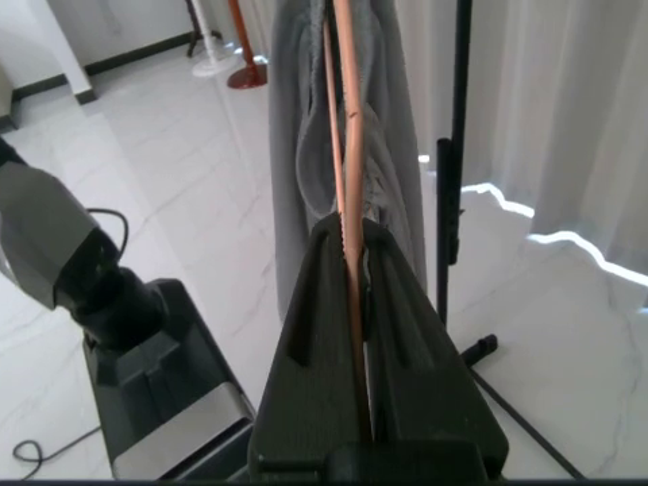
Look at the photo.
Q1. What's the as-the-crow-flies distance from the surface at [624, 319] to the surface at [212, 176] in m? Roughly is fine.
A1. 1.8

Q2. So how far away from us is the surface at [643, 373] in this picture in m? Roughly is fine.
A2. 1.1

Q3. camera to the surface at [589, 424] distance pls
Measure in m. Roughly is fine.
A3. 1.1

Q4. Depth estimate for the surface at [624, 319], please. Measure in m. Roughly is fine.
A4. 1.3

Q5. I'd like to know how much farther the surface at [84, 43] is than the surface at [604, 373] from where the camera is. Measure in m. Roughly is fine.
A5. 2.3

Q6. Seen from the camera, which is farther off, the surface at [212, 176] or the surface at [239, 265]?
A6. surface at [212, 176]

